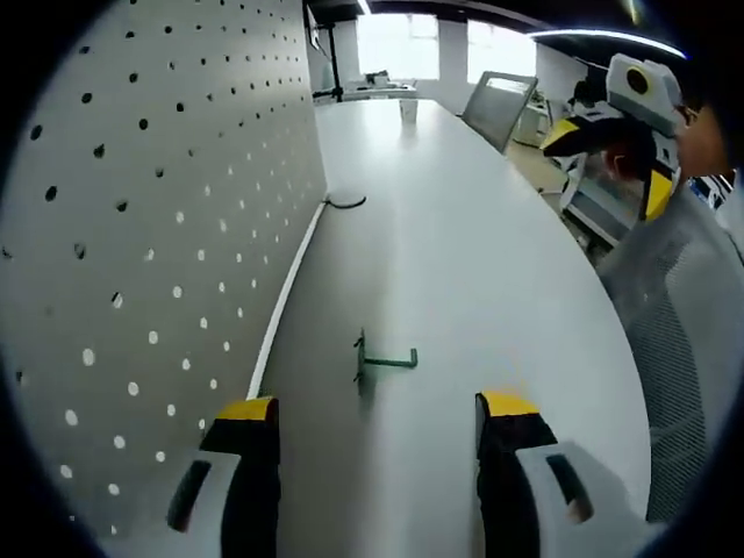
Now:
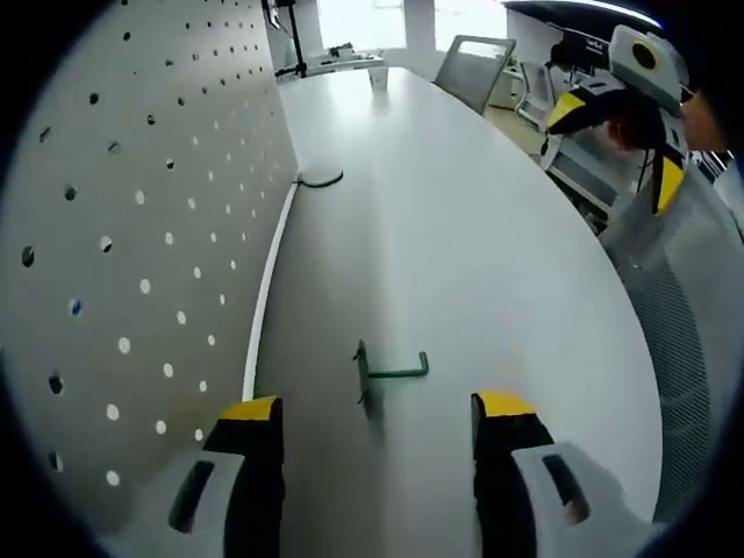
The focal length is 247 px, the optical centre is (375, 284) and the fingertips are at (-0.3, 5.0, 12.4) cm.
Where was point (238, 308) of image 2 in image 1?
[254, 322]
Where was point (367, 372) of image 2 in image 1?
[364, 358]
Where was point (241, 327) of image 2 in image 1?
[255, 337]
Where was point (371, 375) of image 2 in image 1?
[367, 361]
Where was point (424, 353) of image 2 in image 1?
[415, 350]
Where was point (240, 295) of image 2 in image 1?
[257, 311]
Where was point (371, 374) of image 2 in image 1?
[367, 360]
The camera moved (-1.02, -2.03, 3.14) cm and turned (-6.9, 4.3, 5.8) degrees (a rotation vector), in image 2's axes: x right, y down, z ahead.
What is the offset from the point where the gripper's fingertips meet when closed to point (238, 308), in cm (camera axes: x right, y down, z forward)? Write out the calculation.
Same point in image 1: (254, 322)
Lens distortion: too large to triangulate
Depth by eye ~ 14.3 cm
Right of the camera ~ -8.9 cm
Down from the camera ~ 1.6 cm
From the fingertips = (right, down, depth) - fingertips = (-8.9, 1.6, 14.3) - (-0.3, 5.0, 12.4) = (-8.6, -3.4, 1.9) cm
Between the fingers? no
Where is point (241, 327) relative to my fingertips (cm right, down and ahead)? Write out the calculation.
Same point in image 1: (255, 337)
Lens distortion: too large to triangulate
Depth by eye ~ 14.3 cm
Right of the camera ~ -8.8 cm
Down from the camera ~ 2.8 cm
From the fingertips = (right, down, depth) - fingertips = (-8.8, 2.8, 14.3) - (-0.3, 5.0, 12.4) = (-8.5, -2.2, 1.9) cm
Between the fingers? no
